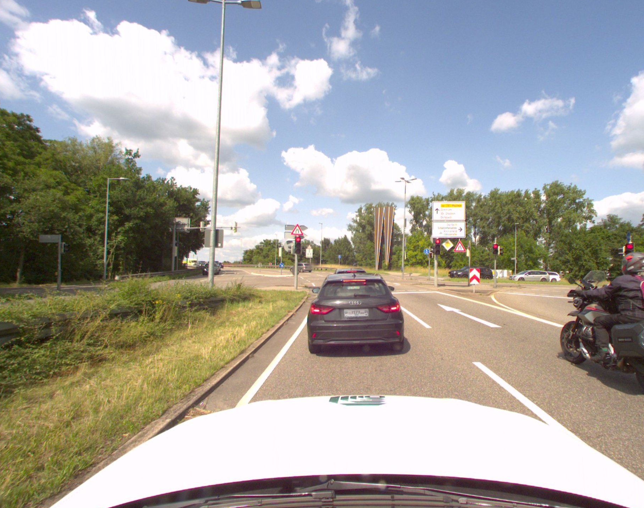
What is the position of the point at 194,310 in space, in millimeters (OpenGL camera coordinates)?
(-3028, -1353, -8558)

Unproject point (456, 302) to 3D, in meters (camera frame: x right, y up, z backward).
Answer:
(5.57, -1.94, -13.55)

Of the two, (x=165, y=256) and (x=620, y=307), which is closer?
(x=620, y=307)

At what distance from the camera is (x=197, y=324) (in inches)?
311

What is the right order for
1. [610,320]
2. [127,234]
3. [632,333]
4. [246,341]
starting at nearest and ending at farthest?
[632,333]
[610,320]
[246,341]
[127,234]

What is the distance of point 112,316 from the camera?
6156 millimetres

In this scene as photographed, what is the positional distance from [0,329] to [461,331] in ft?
25.4

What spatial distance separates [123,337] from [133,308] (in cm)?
135

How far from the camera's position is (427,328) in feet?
26.1

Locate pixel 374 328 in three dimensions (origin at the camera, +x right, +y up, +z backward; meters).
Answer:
(0.90, -1.22, -5.58)

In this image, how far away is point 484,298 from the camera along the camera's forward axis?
47.4ft

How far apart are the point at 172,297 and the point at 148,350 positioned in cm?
262

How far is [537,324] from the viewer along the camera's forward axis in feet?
27.1

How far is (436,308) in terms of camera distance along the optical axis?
11564 millimetres

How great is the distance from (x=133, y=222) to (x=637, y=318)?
35144mm

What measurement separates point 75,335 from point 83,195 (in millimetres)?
37659

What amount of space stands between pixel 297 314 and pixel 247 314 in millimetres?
1818

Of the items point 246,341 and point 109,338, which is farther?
point 246,341

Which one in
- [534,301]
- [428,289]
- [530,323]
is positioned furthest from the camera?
[428,289]

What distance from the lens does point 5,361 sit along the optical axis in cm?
404

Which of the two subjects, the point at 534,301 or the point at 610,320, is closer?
the point at 610,320

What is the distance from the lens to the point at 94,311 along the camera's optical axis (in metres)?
5.62

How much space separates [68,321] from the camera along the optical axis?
5114 mm
